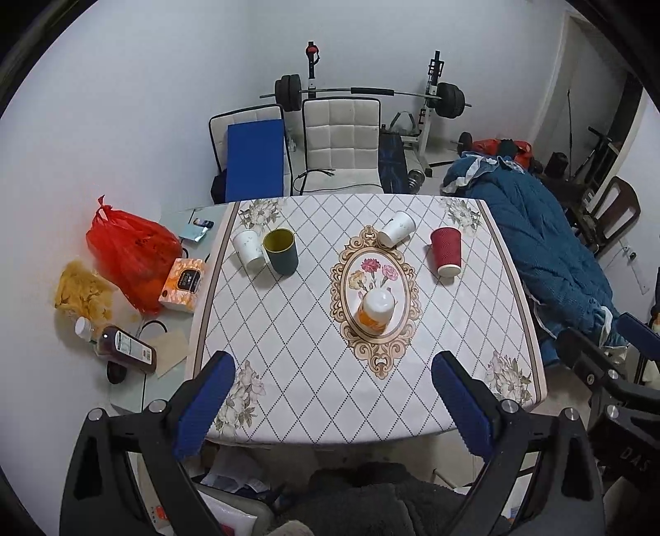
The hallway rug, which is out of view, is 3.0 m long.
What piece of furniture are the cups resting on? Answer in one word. Table
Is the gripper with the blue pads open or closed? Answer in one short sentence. The gripper is open, with its blue pads spread apart.
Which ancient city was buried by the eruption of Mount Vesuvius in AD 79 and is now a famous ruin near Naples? Pompeii
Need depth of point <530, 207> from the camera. Around 121.6 cm
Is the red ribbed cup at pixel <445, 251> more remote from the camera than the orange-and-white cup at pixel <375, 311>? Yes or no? Yes
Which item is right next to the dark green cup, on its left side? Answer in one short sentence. A white cup is just to the left of the dark green cup.
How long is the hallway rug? 3.0 m
